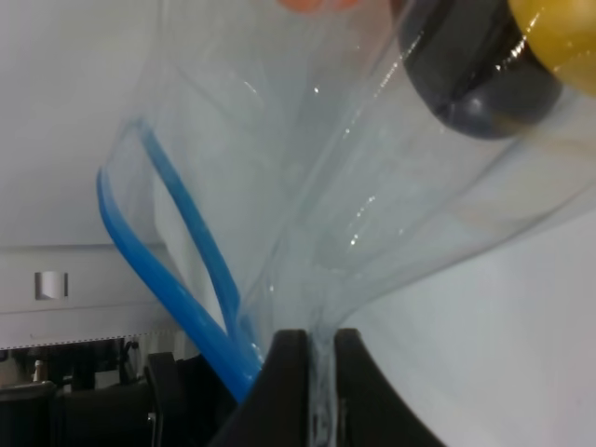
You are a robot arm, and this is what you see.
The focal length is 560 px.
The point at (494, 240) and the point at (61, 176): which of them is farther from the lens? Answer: The point at (61, 176).
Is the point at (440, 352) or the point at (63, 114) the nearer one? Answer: The point at (440, 352).
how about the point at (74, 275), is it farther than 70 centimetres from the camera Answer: Yes.
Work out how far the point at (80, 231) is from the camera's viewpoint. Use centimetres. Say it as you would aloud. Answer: Ninety-six centimetres.
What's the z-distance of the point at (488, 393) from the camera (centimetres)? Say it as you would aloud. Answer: Twenty-two centimetres.
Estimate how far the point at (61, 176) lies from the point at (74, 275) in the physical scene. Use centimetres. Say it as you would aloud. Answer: Eighty-four centimetres.
